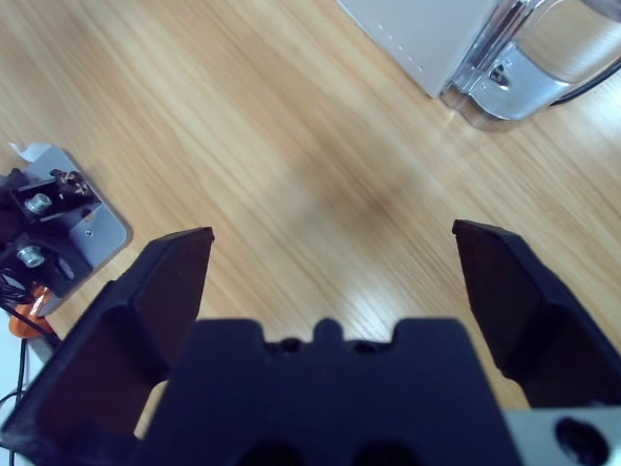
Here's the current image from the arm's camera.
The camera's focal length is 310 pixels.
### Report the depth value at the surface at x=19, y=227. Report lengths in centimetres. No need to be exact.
I'd say 24 centimetres.

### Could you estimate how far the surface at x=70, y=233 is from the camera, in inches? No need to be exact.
Approximately 11 inches.

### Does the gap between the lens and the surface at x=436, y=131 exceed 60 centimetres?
Nope

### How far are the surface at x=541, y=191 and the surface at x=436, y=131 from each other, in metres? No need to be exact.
That's roughly 0.10 metres.

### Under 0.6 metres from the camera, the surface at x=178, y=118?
Yep

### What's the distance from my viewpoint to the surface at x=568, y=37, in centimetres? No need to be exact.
15 centimetres or so.

